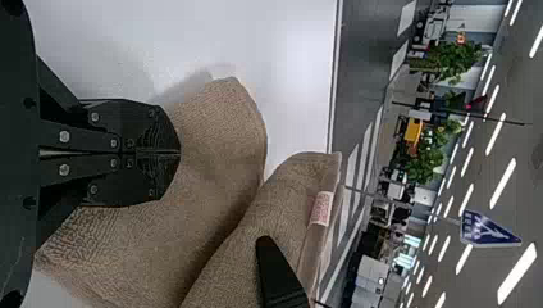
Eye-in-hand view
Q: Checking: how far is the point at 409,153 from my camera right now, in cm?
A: 980.1 centimetres from the camera.
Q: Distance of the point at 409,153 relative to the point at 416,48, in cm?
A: Around 360.5 centimetres, point to point.
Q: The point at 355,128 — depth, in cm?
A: The point at 355,128 sits about 451.8 centimetres away.
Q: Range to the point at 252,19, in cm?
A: About 27.8 centimetres.
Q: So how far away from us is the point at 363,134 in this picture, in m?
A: 5.116 metres from the camera.
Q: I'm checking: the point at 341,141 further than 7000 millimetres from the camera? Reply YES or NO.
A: NO
